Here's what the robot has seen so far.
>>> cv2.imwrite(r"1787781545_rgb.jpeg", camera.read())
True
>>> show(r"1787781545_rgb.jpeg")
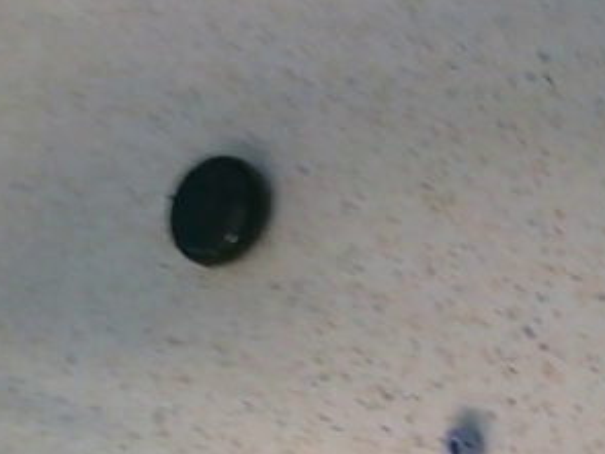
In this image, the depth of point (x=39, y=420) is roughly 39.2 centimetres.
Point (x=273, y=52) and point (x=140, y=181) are 9.1 centimetres apart.
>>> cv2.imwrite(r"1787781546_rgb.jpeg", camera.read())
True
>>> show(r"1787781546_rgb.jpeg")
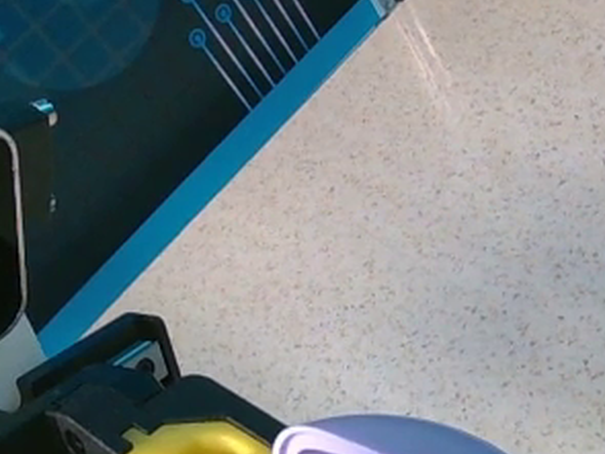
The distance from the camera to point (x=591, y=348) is 45.8 centimetres.
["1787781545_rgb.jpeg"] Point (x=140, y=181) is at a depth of 39.9 centimetres.
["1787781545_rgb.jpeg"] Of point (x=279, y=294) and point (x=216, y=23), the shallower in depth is point (x=279, y=294).
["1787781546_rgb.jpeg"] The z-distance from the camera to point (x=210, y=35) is 79.8 centimetres.
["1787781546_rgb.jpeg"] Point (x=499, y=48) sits 69.2 centimetres from the camera.
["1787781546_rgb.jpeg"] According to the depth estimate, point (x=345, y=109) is 74.5 centimetres from the camera.
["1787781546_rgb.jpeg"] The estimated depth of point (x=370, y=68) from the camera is 77.3 centimetres.
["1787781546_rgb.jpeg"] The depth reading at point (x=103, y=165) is 77.1 centimetres.
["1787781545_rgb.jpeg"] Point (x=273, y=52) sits 37.6 centimetres from the camera.
